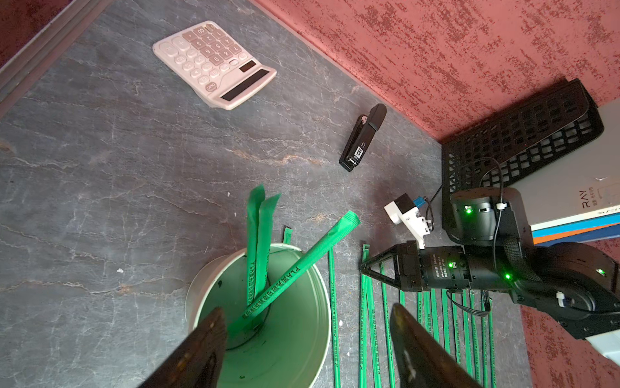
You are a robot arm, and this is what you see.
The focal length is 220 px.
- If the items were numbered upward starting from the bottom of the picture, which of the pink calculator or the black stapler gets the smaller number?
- The black stapler.
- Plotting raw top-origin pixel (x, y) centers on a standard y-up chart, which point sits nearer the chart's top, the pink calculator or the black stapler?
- The black stapler.
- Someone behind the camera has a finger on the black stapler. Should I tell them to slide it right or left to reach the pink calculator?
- Left.
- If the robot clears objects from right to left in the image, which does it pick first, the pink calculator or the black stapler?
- The black stapler.
